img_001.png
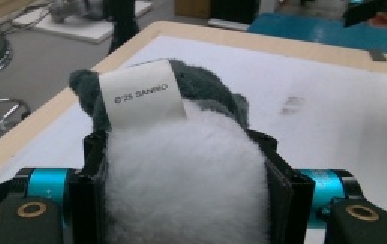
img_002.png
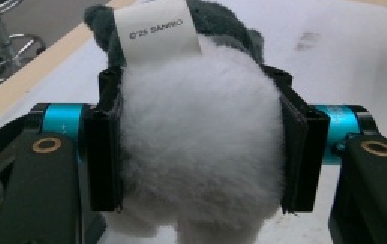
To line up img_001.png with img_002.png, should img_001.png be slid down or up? up
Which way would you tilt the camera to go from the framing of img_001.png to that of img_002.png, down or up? down
